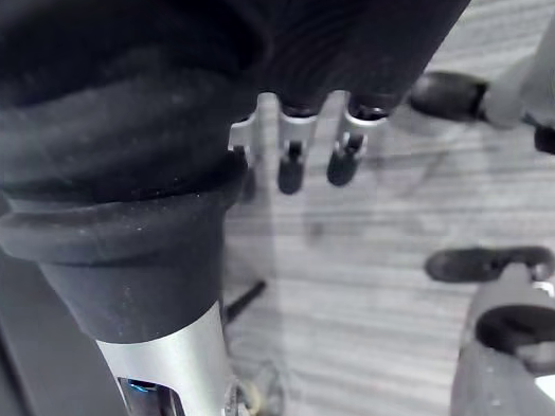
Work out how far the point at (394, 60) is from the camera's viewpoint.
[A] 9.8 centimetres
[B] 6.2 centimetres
[A]
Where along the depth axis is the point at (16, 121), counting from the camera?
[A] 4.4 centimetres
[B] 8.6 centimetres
[A]
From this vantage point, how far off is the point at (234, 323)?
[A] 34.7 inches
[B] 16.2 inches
[A]
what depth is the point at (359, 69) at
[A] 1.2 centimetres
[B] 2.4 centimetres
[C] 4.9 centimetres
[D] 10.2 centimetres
[D]
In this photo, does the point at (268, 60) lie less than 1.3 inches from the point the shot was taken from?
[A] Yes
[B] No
[B]
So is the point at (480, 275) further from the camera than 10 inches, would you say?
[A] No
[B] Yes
[B]
